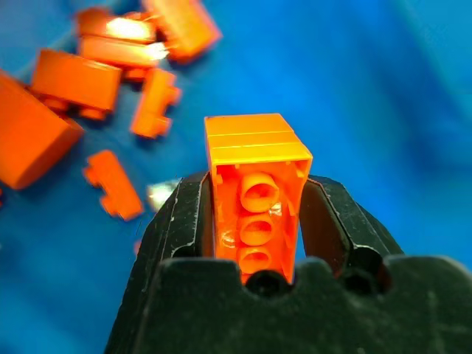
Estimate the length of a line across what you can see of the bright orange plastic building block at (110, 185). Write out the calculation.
Real size ≈ 3.5 cm
Endpoints: (93, 155), (130, 219)
Apparent size = √((130 - 93)² + (219 - 155)²) = 74 px
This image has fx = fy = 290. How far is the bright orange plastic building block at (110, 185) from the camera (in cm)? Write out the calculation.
Depth = focal length × real size / apparent size = 290 × 3.5 / 74 = 13.7 cm
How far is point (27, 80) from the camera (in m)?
0.134
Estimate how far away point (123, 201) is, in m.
0.138
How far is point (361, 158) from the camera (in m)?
0.190
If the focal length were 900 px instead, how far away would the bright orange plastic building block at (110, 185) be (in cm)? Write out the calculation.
Depth = focal length × real size / apparent size = 900 × 3.5 / 74 = 42.6 cm
